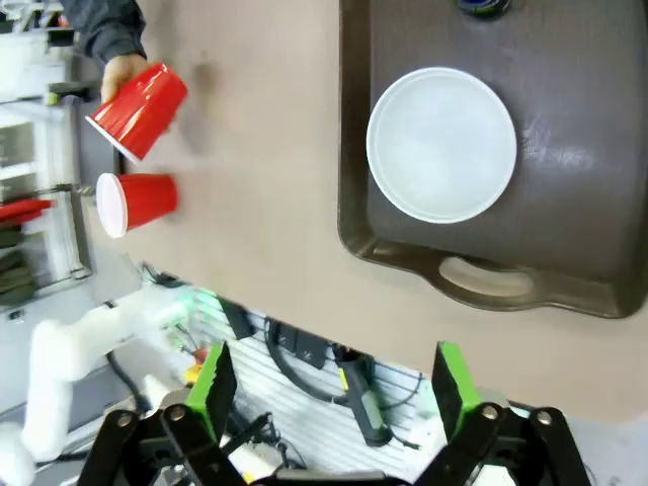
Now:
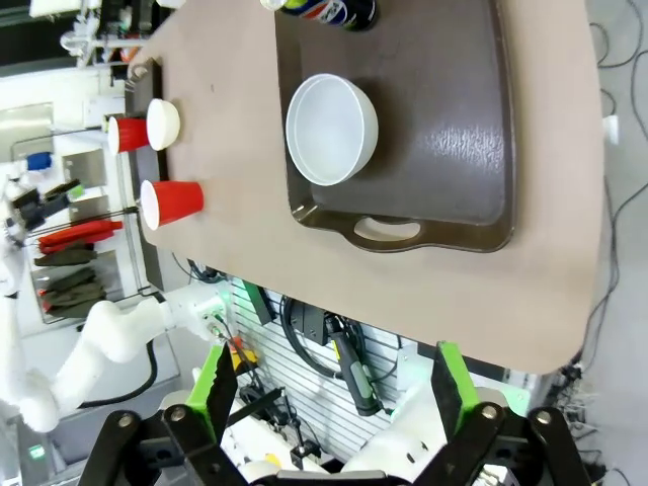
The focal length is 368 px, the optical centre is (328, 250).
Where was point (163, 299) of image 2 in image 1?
[115, 305]
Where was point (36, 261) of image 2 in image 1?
out of view
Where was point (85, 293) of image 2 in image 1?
[15, 278]
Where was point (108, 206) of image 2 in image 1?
[37, 183]
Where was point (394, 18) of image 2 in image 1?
[531, 16]
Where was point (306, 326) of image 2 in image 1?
[299, 347]
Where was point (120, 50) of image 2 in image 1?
[59, 14]
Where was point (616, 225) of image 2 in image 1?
hidden
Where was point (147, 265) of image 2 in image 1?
[80, 246]
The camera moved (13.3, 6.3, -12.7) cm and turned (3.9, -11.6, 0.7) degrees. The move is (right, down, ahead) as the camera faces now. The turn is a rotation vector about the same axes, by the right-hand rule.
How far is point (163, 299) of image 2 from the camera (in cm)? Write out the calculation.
Match in image 1: (115, 305)
Lens distortion: too large to triangulate
Depth ~ 98.9 cm
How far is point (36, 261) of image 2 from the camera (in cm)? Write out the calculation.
Match in image 1: out of view, so can't triangulate
Depth ~ 303.5 cm
